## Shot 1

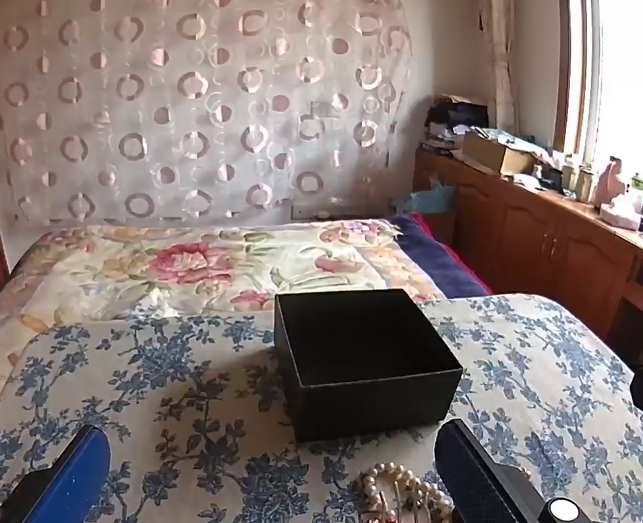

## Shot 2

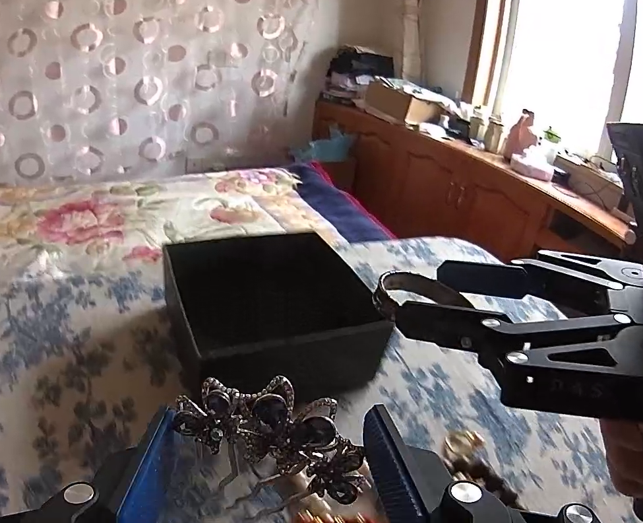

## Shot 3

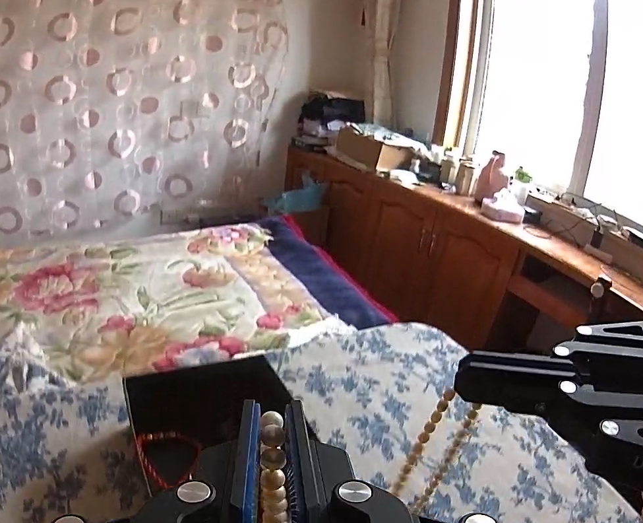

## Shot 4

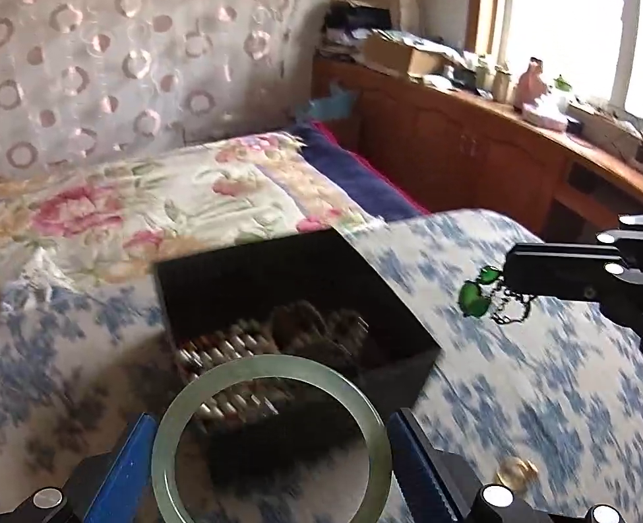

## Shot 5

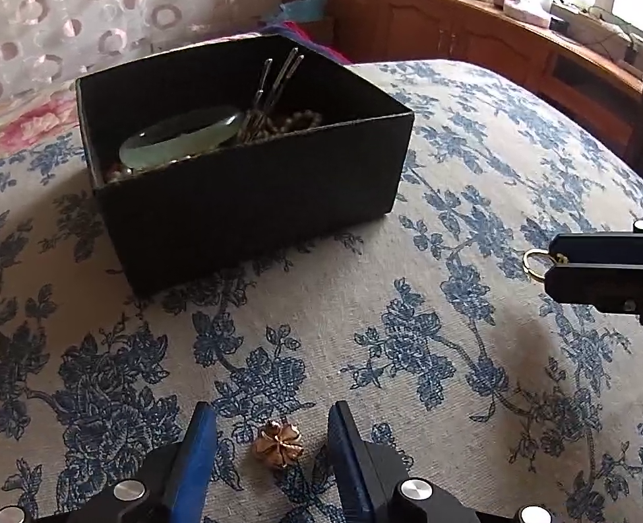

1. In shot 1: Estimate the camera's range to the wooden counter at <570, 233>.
approximately 136 centimetres
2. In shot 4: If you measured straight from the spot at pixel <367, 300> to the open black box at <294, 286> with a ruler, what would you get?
approximately 6 centimetres
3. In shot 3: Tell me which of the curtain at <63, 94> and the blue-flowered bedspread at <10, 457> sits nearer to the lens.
the blue-flowered bedspread
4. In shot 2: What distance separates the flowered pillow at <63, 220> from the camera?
approximately 100 centimetres
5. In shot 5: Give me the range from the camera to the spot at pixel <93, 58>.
approximately 156 centimetres
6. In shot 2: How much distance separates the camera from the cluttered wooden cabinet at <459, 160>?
approximately 154 centimetres
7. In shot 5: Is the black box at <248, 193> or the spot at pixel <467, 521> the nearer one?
the spot at pixel <467, 521>
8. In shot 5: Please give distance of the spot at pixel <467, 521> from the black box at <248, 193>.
approximately 12 centimetres
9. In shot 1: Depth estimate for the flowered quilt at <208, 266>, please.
approximately 121 centimetres
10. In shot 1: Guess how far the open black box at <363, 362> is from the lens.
approximately 37 centimetres
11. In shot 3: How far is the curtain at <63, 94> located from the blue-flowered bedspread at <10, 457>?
approximately 188 centimetres
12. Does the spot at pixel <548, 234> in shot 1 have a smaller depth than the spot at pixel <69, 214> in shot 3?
yes
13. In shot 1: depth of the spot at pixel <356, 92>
approximately 211 centimetres
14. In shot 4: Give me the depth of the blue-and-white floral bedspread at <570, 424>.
approximately 23 centimetres
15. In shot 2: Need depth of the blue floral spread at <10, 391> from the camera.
approximately 20 centimetres
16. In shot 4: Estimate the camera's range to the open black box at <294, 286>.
approximately 29 centimetres
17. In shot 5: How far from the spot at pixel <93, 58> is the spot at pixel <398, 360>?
approximately 207 centimetres
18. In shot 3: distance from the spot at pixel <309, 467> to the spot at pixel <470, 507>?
approximately 30 centimetres
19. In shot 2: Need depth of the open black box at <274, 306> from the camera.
approximately 33 centimetres
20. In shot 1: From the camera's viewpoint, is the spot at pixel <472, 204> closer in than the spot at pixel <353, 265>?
no
